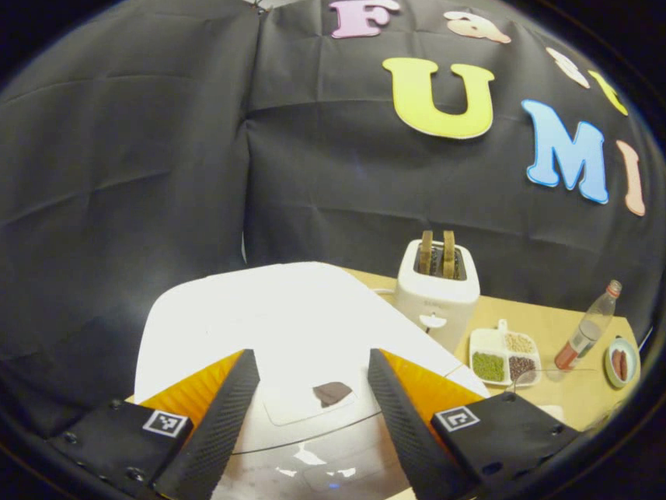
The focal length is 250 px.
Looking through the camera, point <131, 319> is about 47 cm away.
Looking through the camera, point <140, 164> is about 42 cm away.
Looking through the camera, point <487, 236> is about 53 cm away.
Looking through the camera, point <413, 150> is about 54 cm away.
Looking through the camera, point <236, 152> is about 66 cm away.
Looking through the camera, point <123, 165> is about 38 cm away.
